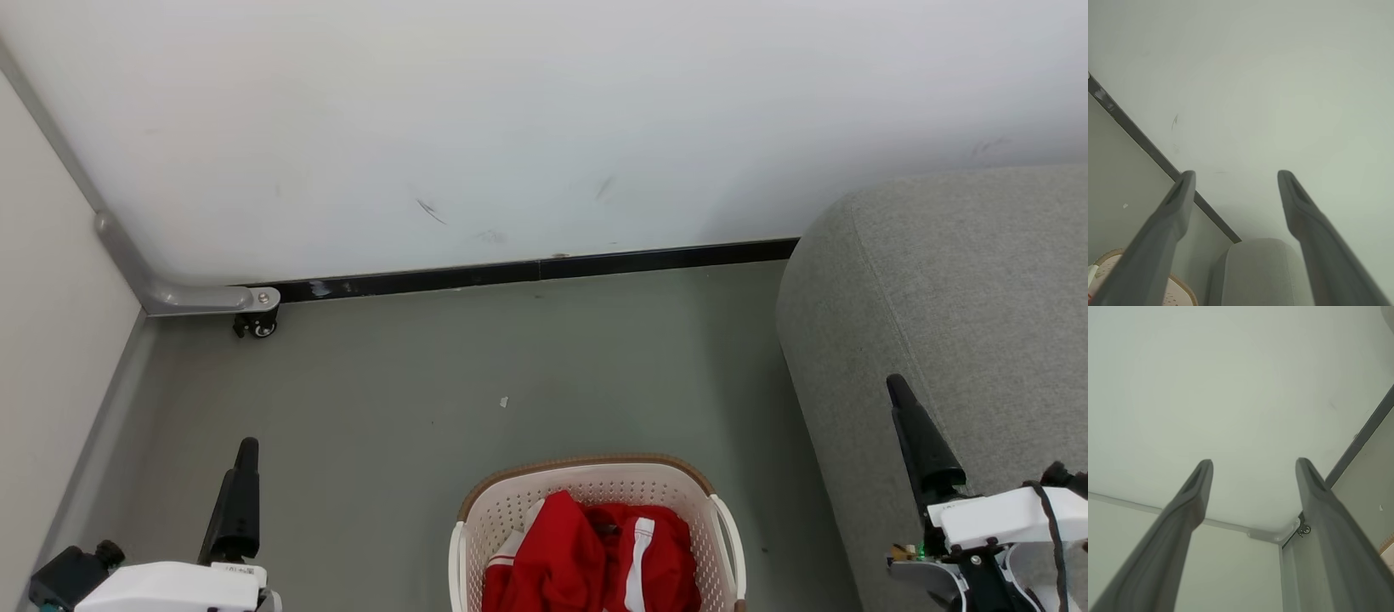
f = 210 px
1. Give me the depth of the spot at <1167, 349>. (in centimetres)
57.6
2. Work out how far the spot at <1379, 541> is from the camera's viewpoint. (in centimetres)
58.8
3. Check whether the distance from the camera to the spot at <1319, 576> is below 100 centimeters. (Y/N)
Y.
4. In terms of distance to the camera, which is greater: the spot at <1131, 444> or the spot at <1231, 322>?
spot at <1131, 444>
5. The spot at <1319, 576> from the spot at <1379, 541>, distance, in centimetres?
31.6
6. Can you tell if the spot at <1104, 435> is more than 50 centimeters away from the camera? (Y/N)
Y.
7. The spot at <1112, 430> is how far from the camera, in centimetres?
74.5
